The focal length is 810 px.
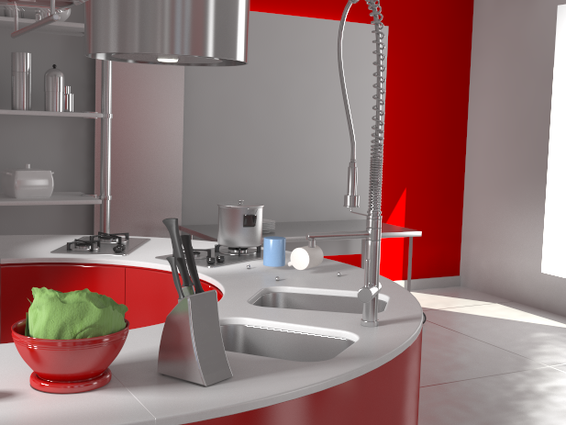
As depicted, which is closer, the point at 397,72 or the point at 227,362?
the point at 227,362

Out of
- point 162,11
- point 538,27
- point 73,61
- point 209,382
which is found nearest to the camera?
point 209,382

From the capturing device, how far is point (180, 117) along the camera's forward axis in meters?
5.58

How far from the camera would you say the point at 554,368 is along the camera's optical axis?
15.9 ft

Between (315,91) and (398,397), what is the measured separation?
4.31 m

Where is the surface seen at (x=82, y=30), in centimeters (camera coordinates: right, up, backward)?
(-119, 108, -488)

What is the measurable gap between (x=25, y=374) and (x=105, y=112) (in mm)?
3528

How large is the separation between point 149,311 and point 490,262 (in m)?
4.51

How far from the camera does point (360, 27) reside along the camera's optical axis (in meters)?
6.22

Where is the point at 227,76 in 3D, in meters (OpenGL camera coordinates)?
(-0.39, 0.96, -5.77)

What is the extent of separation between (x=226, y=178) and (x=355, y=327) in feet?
12.4

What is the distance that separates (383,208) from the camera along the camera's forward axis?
687cm

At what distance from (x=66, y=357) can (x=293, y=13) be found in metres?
5.07

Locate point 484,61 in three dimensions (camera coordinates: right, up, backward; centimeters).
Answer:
(175, 131, -696)

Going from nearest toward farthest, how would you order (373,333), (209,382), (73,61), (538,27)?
(209,382) < (373,333) < (73,61) < (538,27)

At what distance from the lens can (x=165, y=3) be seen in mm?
2951

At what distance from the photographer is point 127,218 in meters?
5.49

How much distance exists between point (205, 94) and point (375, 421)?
4.10 m

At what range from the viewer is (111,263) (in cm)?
312

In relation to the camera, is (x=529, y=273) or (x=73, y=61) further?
(x=529, y=273)

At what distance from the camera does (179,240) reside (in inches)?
68.3

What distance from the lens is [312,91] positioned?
610 cm
